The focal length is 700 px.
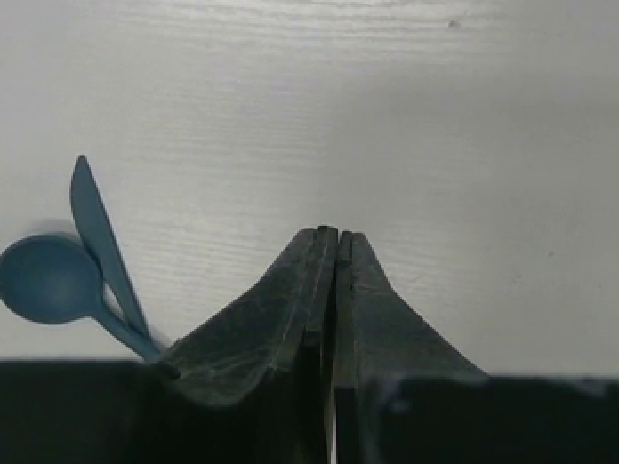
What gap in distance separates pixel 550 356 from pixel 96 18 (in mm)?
247

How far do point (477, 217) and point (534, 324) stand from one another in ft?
0.18

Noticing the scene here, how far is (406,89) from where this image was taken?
0.946 ft

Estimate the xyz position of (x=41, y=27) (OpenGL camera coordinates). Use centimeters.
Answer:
(-11.5, 8.8, -29.9)

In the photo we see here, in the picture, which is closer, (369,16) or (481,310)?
(369,16)

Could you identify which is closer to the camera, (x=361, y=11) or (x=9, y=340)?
(x=361, y=11)

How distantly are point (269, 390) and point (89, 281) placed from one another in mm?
269

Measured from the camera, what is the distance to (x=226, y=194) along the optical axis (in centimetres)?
30.8

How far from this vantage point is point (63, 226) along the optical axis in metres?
0.32

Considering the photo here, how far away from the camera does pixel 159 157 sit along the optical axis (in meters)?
0.31

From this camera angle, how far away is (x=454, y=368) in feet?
0.26

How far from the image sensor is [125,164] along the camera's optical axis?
31.0 centimetres

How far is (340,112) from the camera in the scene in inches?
11.57

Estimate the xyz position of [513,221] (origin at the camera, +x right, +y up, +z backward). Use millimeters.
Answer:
(88, 5, -297)

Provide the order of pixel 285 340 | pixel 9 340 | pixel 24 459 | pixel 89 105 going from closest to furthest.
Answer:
pixel 24 459, pixel 285 340, pixel 89 105, pixel 9 340

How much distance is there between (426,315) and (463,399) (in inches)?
11.13

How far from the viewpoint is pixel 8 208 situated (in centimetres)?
32.1

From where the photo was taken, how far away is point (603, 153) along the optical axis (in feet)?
0.94

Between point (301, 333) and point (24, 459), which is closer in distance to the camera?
point (24, 459)

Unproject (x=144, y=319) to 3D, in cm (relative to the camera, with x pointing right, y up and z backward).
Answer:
(-7.4, -3.9, -32.7)

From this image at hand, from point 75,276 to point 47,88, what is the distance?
84 mm

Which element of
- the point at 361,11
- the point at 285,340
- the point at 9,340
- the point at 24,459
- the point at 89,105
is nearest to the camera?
the point at 24,459

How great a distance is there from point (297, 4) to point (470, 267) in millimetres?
135
